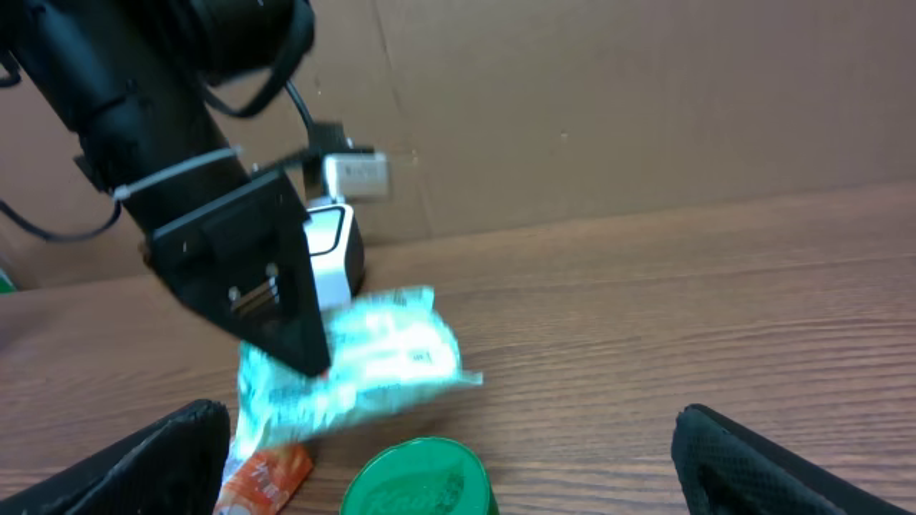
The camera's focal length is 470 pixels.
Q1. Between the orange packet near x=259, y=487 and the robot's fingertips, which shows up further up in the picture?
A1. The robot's fingertips.

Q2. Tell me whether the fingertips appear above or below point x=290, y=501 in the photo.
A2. Above.

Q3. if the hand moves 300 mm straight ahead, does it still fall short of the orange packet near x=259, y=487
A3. No.

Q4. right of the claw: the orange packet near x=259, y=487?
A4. No.

